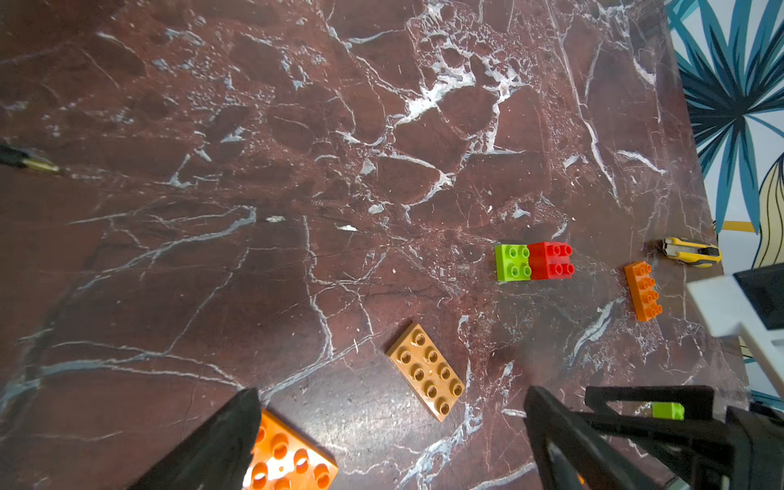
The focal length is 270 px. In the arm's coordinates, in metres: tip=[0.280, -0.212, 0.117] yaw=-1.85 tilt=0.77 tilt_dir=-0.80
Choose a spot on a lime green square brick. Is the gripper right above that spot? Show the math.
Lime green square brick: at (513, 268)
Going straight down, the gripper lands at: (324, 350)
Gap right in the image ~ 0.163 m
Gap up in the image ~ 0.057 m
Image right, in the arm's axes = (cos(yaw), sin(yaw)) = (cos(-1.85), sin(-1.85)) = (-0.276, -0.961)
Image up, in the arm's axes = (-sin(yaw), cos(yaw)) = (0.961, -0.276)
Move = gap right * image right + gap up * image up = 0.163 * (-0.276, -0.961) + 0.057 * (0.961, -0.276) = (0.010, -0.172) m
Target = tip + move = (0.280, -0.212) + (0.010, -0.172) = (0.290, -0.384) m
Length of the move = sqrt(0.010**2 + (-0.172)**2) = 0.172 m
Lined up (within 0.02 m)? 0.172 >= 0.02, so no
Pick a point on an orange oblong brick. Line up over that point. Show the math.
Orange oblong brick: at (649, 308)
Going straight down, the gripper lands at: (324, 350)
Gap right in the image ~ 0.390 m
Gap up in the image ~ 0.020 m
Image right, in the arm's axes = (cos(yaw), sin(yaw)) = (cos(-1.85), sin(-1.85)) = (-0.276, -0.961)
Image up, in the arm's axes = (-sin(yaw), cos(yaw)) = (0.961, -0.276)
Move = gap right * image right + gap up * image up = 0.390 * (-0.276, -0.961) + 0.020 * (0.961, -0.276) = (-0.088, -0.380) m
Target = tip + move = (0.280, -0.212) + (-0.088, -0.380) = (0.192, -0.592) m
Length of the move = sqrt((-0.088)**2 + (-0.380)**2) = 0.390 m
Lined up already (within 0.02 m)? 0.390 >= 0.02, so no
